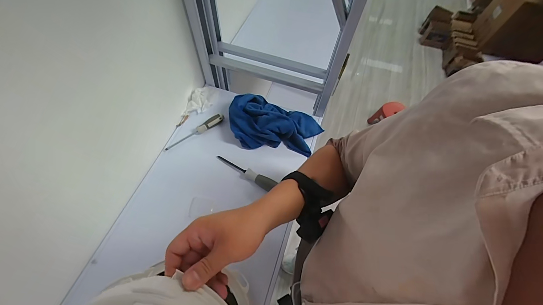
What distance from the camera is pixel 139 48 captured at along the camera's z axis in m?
0.62

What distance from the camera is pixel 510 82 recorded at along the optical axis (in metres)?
0.21

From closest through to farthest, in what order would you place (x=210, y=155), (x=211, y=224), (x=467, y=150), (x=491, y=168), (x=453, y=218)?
1. (x=491, y=168)
2. (x=453, y=218)
3. (x=467, y=150)
4. (x=211, y=224)
5. (x=210, y=155)

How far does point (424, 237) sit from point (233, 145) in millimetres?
555

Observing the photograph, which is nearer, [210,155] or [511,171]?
[511,171]

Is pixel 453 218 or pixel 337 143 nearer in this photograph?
pixel 453 218

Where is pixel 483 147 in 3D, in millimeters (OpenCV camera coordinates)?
(190, -4, 209)

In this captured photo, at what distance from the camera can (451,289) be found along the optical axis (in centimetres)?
16.5

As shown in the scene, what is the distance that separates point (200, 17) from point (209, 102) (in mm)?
241

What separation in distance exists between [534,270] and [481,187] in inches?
2.56

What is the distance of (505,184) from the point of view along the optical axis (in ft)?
0.49

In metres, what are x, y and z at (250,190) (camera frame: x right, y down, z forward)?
(-0.054, 0.099, 0.612)

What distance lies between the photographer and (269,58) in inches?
28.53

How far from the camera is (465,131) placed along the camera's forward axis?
22.0 cm

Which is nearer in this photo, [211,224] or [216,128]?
[211,224]

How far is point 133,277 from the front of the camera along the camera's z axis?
26.0 cm

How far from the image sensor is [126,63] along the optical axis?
635mm

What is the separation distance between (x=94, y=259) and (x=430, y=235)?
0.64 metres

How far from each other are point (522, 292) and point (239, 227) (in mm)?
235

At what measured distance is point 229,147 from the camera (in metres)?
0.68

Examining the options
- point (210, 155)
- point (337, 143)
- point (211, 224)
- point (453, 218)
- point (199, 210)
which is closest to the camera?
point (453, 218)

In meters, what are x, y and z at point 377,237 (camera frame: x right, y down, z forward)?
(0.102, 0.081, 0.222)

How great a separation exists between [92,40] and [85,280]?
560mm
